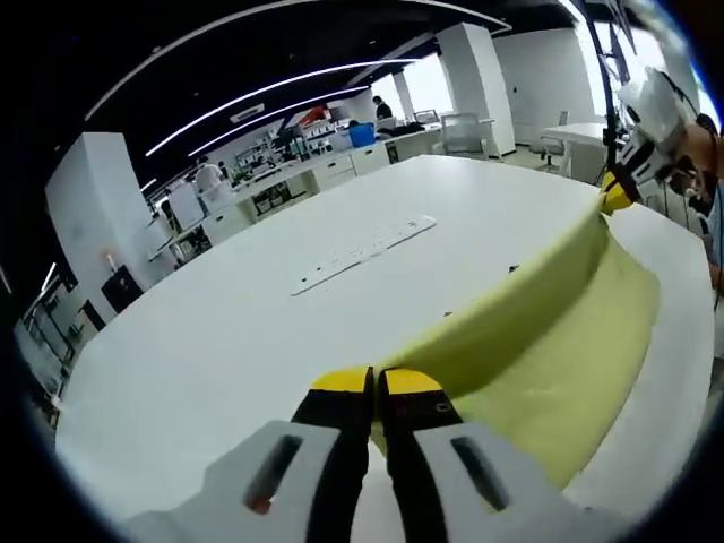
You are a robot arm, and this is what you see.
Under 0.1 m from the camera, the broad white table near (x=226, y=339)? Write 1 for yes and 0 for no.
0
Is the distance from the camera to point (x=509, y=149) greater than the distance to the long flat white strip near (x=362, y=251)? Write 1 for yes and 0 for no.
1
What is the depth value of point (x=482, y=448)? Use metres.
About 0.046 m from the camera.
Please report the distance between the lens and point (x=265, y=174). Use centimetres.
Estimated at 420.6 cm.
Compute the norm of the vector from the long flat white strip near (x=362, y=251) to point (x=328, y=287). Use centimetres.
Around 9.7 cm, point to point.
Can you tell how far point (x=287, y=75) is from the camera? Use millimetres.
Roughly 3449 mm from the viewpoint.
